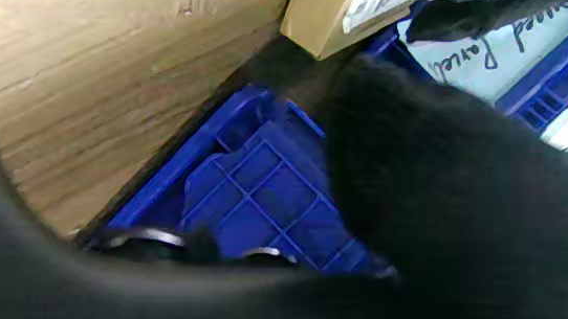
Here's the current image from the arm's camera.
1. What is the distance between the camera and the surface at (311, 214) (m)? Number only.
0.313
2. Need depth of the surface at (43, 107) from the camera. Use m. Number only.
0.233
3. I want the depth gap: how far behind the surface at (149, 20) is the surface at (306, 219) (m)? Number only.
0.064
